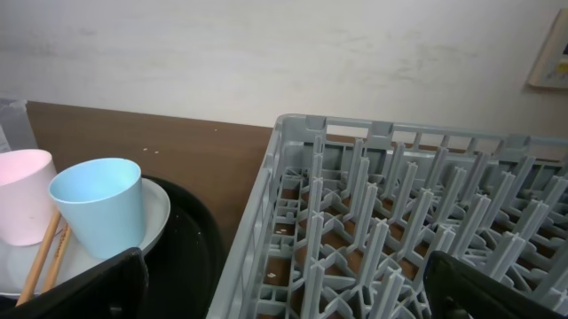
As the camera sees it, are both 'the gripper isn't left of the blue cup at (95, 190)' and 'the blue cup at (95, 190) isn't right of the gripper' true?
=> yes
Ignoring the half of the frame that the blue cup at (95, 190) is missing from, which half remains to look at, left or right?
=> left
